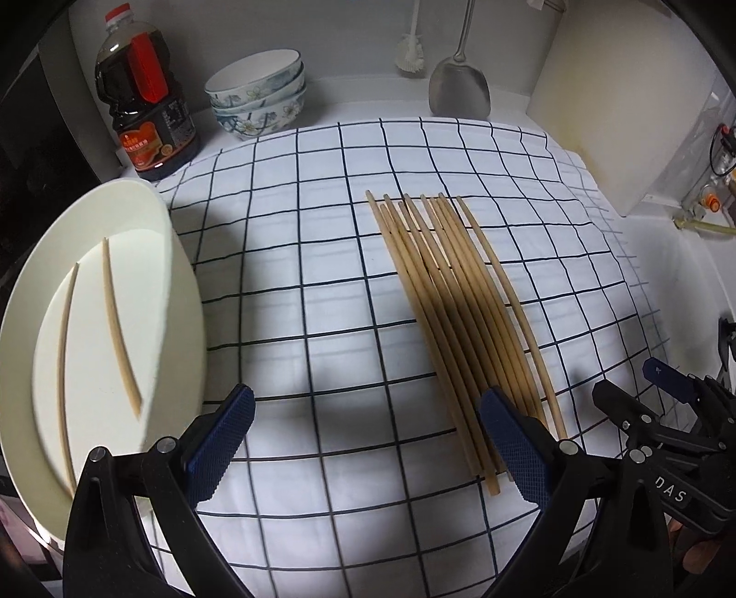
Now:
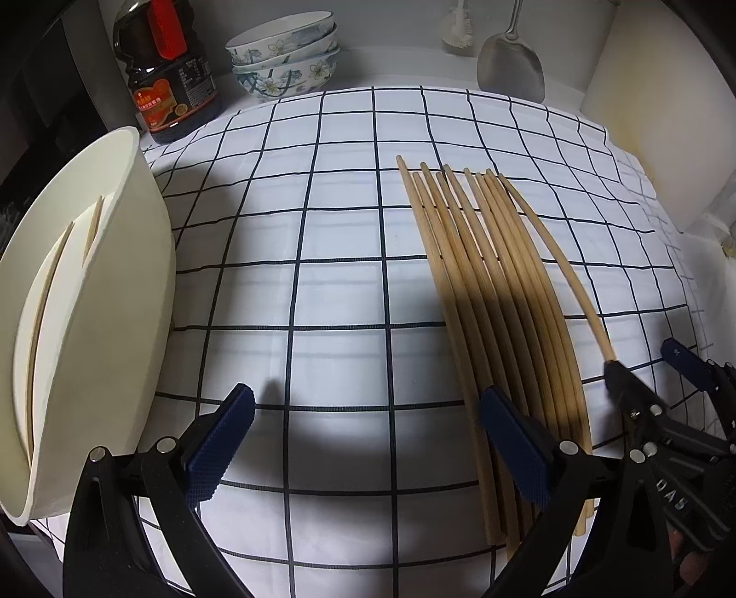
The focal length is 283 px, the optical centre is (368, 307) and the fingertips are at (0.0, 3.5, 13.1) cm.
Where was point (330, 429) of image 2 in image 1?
[345, 404]
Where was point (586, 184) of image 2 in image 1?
[526, 190]
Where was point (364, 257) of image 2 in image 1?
[350, 278]
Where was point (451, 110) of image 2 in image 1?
[407, 140]
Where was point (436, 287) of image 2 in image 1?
[407, 296]
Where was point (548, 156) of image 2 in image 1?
[492, 170]
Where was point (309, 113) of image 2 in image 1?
[287, 152]
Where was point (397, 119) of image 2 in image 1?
[362, 154]
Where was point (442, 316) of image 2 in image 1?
[413, 316]
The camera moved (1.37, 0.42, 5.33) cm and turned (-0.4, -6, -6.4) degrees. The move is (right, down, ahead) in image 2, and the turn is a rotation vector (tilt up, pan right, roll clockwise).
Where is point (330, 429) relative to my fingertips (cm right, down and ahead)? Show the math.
In image 1: (345, 404)
Lens distortion: small
With the camera's turn undone = (345, 404) rotated by (0.4, 6, 6.4) degrees = (364, 400)
Shift in x = 364 − 330 = 34 px
Pixels from centre = 364 − 368 = -4 px
Depth = (focal length × move right − pixels from centre × move ahead) ÷ shift = (283 × 1.37 − (-4) × 5.33) ÷ 34 = (387.71 − (-21.32)) ÷ 34 = 409.03 ÷ 34 = 12.0 cm
Right of the camera ≈ -1.7 cm
Down from the camera ≈ 5.6 cm
Offset = (right, down, depth) − fingertips = (-1.7, 5.6, 12.0) − (0.0, 3.5, 13.1) = (-1.7, 2.1, -1.1) cm
Between the fingers? maybe
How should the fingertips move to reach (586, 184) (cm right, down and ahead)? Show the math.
In image 1: (526, 190)
Lens distortion: too large to triangulate
Estimated depth ≈ 18.6 cm
Right of the camera ≈ 20.4 cm
Down from the camera ≈ -11.6 cm
Offset = (right, down, depth) − fingertips = (20.4, -11.6, 18.6) − (0.0, 3.5, 13.1) = (20.4, -15.1, 5.5) cm
Between the fingers? no
